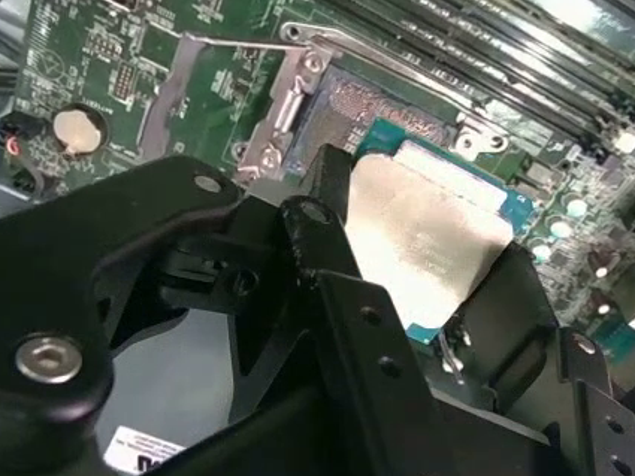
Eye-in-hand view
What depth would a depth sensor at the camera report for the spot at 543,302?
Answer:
about 12.5 cm
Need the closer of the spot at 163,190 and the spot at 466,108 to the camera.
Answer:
the spot at 163,190
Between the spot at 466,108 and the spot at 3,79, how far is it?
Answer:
about 20.1 cm
